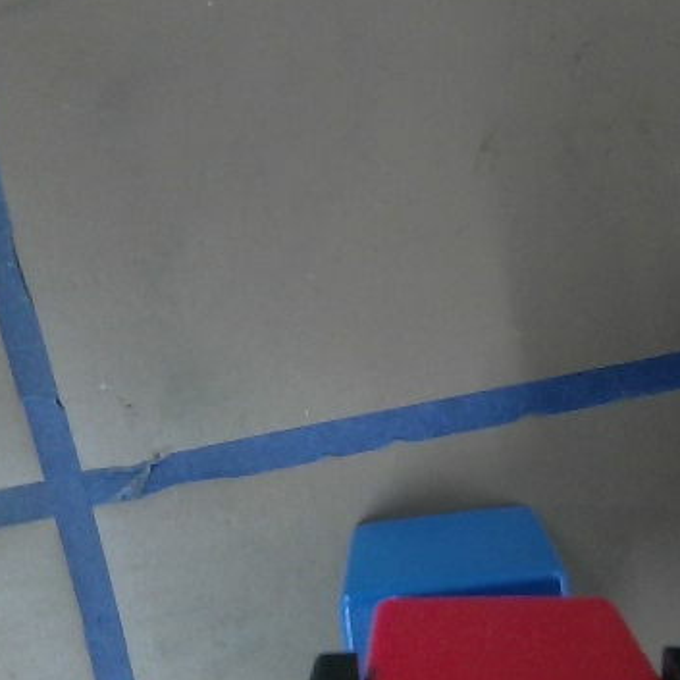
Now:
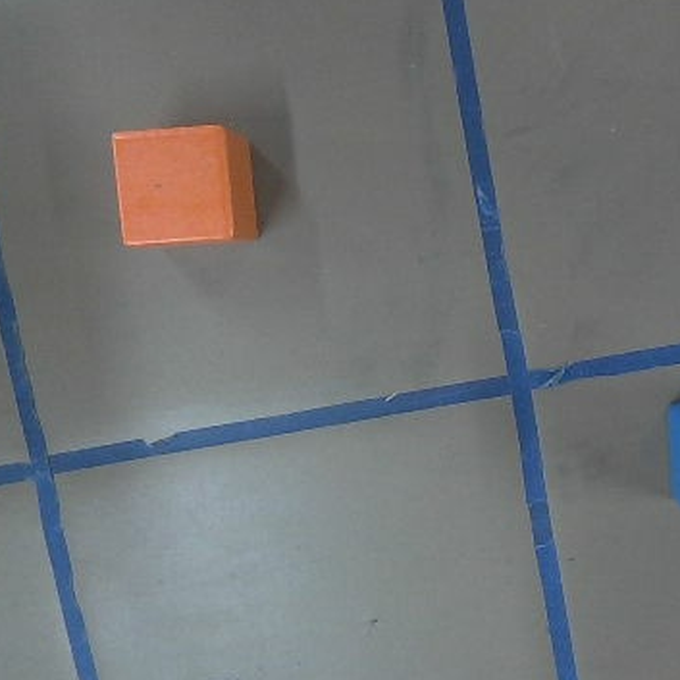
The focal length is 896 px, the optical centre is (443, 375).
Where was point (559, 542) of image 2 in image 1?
out of view
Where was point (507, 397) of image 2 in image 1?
[47, 522]
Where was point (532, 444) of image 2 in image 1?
[103, 606]
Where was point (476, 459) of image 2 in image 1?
[0, 638]
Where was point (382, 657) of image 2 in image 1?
out of view
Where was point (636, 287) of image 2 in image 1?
[279, 310]
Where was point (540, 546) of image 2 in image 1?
out of view
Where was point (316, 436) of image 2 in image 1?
out of view
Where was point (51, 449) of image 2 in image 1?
out of view
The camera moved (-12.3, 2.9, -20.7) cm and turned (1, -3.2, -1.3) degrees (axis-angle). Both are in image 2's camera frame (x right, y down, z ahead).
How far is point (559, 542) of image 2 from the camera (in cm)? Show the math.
Same point in image 1: out of view, so can't triangulate
Depth ≈ 45.6 cm
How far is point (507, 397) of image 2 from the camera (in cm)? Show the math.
Same point in image 1: (47, 522)
Lens distortion: small
Corrected for the turn = (47, 522) rotated by (-1, 3.2, 1.3) degrees = (101, 526)
Disparity in x = 101 - 507 = -406 px
Pixels from centre = 101 - 443 = -342 px
Depth = (focal length × move right - pixels from centre × move ahead) / disparity = (896 × (-12.3) - (-342) × (-20.7)) / (-406) = (-11020.8 - 7079.4) / (-406) = -18100.2 / (-406) = 44.6 cm
